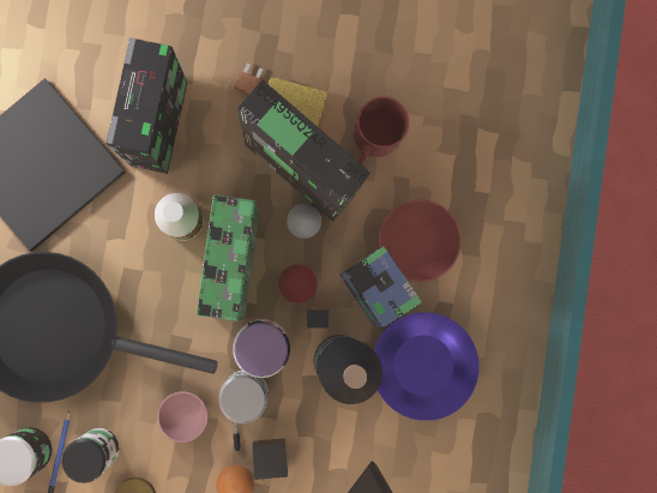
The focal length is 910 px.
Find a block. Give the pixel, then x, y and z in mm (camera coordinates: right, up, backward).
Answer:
(317, 319), at (-19, -118, -1478)

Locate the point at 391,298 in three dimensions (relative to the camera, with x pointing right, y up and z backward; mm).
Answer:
(92, -76, -1348)

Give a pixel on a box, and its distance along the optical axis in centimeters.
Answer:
(300,150), 122.2 centimeters

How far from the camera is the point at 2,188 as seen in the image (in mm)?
1472

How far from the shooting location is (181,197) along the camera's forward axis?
1.399m

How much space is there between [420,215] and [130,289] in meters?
0.495

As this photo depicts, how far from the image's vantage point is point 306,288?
1.453 m

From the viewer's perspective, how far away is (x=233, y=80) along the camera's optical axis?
152.3 centimetres

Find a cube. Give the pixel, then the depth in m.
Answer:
[270, 458], 1.437 m

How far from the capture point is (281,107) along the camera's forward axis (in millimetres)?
1224

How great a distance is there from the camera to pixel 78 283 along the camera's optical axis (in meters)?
1.486

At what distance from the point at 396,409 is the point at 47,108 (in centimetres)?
75.3

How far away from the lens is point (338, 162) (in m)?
1.224

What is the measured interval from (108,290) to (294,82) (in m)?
0.462

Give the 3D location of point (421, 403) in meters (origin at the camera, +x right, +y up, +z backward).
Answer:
(0.151, -0.256, -1.497)

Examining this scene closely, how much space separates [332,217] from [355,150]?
0.132 metres

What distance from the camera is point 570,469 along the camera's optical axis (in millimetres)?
2447

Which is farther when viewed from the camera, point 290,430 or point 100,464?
point 290,430
